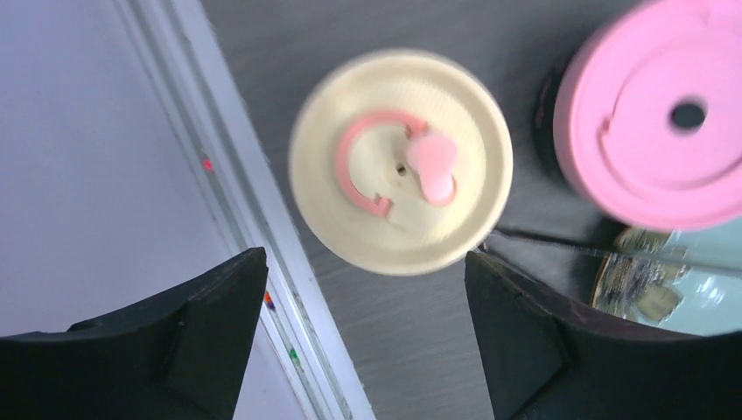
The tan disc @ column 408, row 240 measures 11.4 centimetres across.
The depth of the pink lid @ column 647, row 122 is 19.3 centimetres.
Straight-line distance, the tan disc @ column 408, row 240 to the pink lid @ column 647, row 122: 13.8 centimetres.
